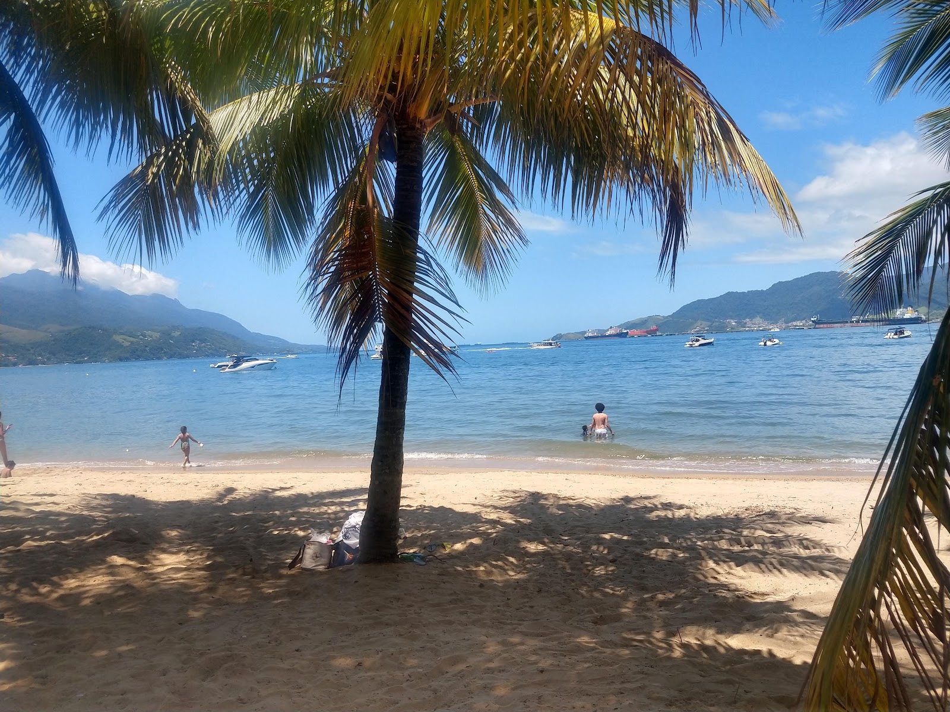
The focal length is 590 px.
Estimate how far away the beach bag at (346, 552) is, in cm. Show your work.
Edges: (332, 554), (358, 554)
Physical span ~ 22.8 cm
Span in the image = 358 - 332 = 26 px
Distance = focal length * physical span / span in the image = 590 * 22.8 / 26 = 517.4 cm
